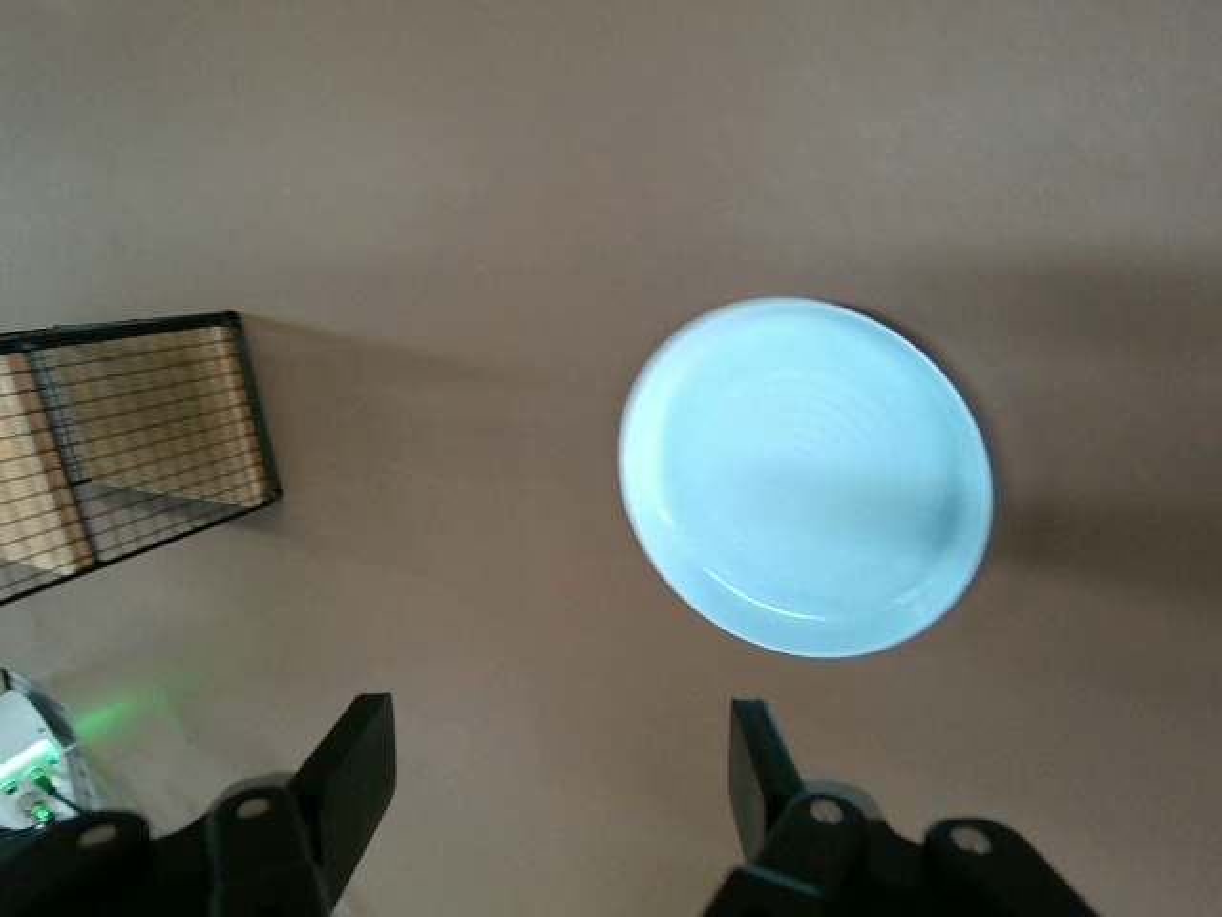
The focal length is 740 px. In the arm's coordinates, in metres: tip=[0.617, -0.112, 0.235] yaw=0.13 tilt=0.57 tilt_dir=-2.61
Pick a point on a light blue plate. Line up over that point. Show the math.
Light blue plate: at (806, 478)
Where the gripper would land: (838, 443)
Error right in the image: about -0.015 m
Error up in the image: about -0.020 m
Image right, in the arm's axes = (cos(yaw), sin(yaw)) = (cos(0.13), sin(0.13)) = (0.992, 0.130)
Image up, in the arm's axes = (-sin(yaw), cos(yaw)) = (-0.130, 0.992)
Move = error right * image right + error up * image up = -0.015 * (0.992, 0.130) + (-0.020) * (-0.130, 0.992) = (-0.012, -0.022) m
Target = tip + move = (0.617, -0.112) + (-0.012, -0.022) = (0.605, -0.134) m
Length of the move = sqrt((-0.012)^2 + (-0.022)^2) = 0.025 m
Lined up before the move (within 0.02 m)? 0.025 >= 0.02, so no
